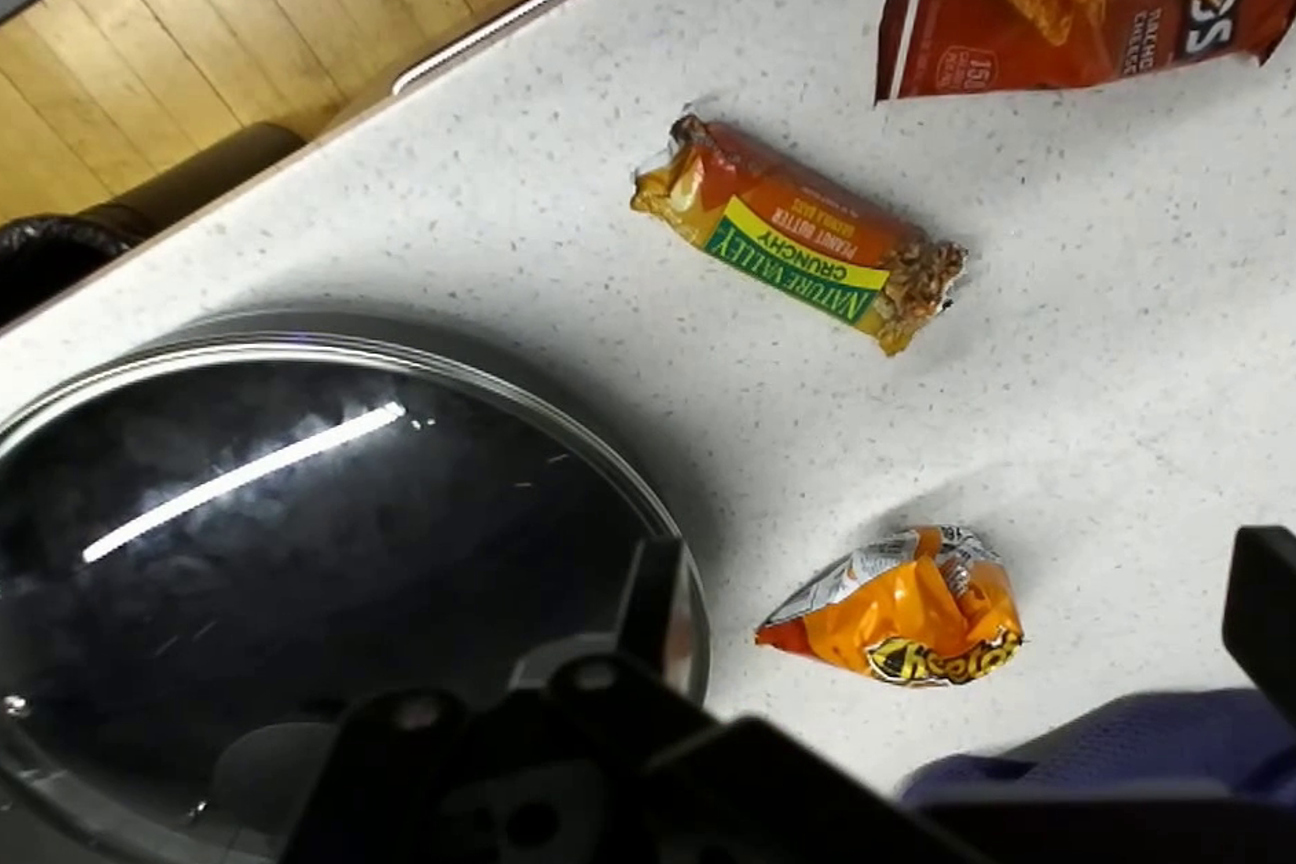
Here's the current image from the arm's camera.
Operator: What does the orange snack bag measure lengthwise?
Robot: 94 mm
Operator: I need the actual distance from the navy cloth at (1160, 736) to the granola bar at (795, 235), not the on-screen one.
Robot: 351 mm
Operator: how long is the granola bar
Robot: 116 mm
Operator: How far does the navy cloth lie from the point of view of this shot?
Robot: 534 mm
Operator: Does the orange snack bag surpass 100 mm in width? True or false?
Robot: false
